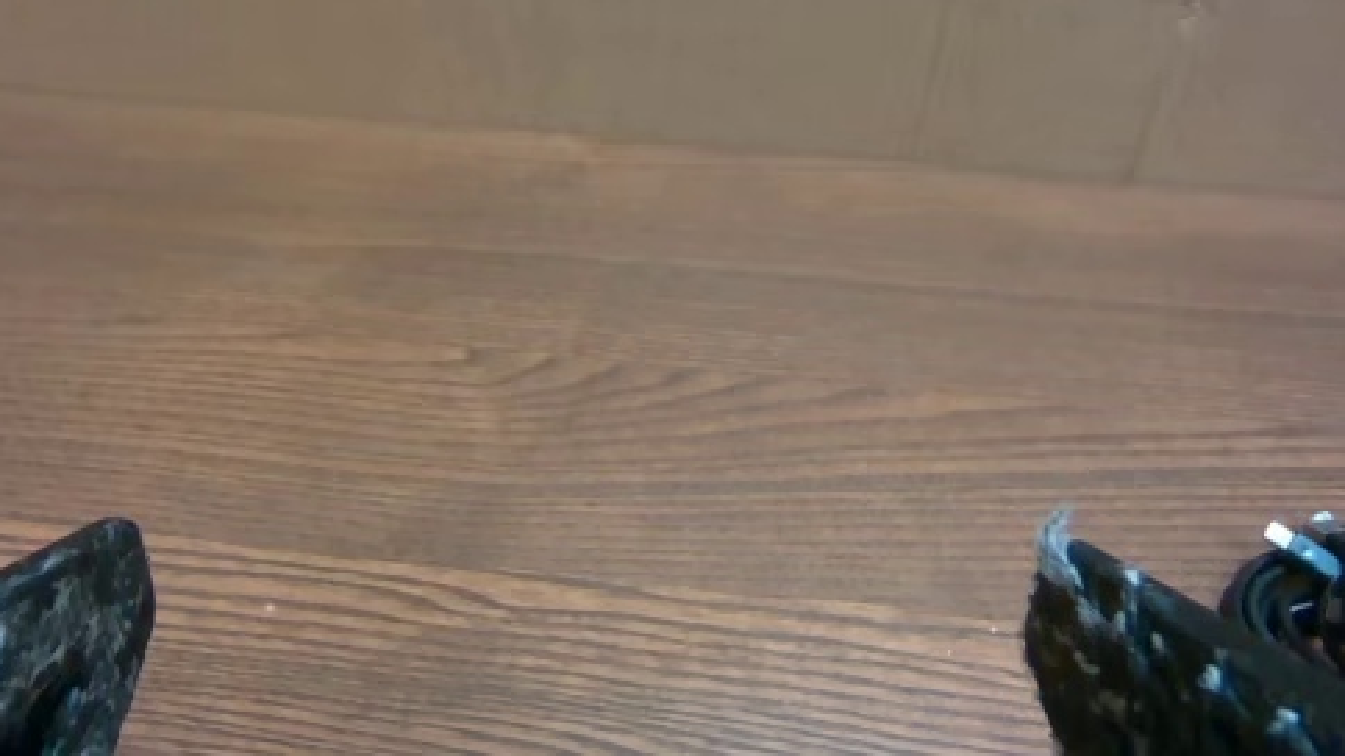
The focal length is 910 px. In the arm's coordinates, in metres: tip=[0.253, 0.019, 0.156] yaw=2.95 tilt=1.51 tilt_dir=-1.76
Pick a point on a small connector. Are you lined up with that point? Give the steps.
Small connector: at (1282, 535)
Going straight down, the gripper lands: below the picture
Gap right in the picture ≈ 0.241 m
Gap up in the picture ≈ 0.152 m
Picture right, in the arm's axes = (cos(yaw), sin(yaw)) = (cos(2.95), sin(2.95)) = (-0.982, 0.190)
Picture up, in the arm's axes = (-sin(yaw), cos(yaw)) = (-0.190, -0.982)
Move = gap right × picture right + gap up × picture up = 0.241 × (-0.982, 0.190) + 0.152 × (-0.190, -0.982) = (-0.266, -0.103) m
Goal = tip + move = (0.253, 0.019) + (-0.266, -0.103) = (-0.013, -0.084) m
Length of the move = √((-0.266)² + (-0.103)²) = 0.285 m
Lined up (within 0.02 m)? 0.285 ≥ 0.02, so no
